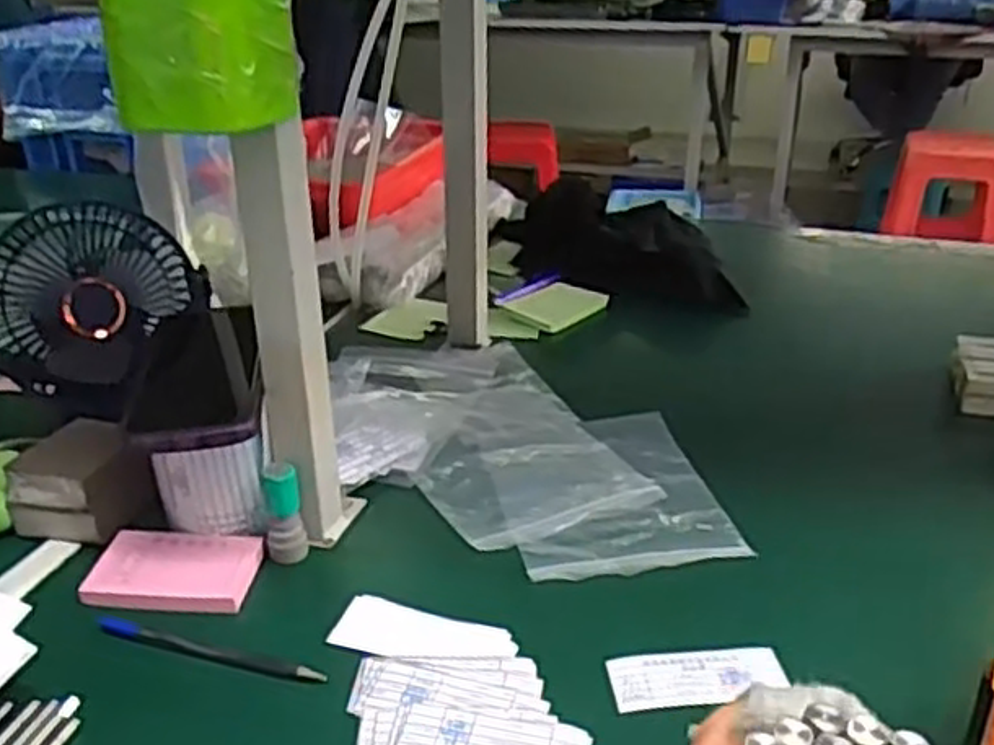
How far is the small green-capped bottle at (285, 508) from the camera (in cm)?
66.1
